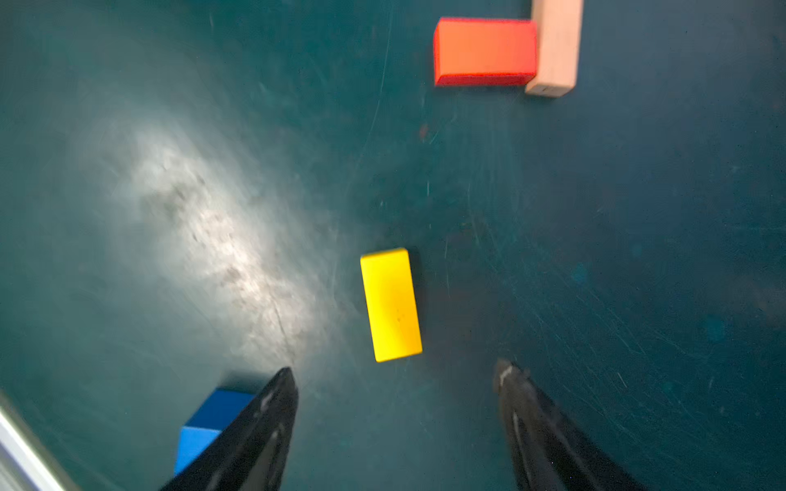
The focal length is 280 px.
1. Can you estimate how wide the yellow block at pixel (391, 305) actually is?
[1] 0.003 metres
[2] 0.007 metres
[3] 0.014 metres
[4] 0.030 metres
4
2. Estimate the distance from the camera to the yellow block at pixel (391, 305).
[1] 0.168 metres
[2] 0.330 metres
1
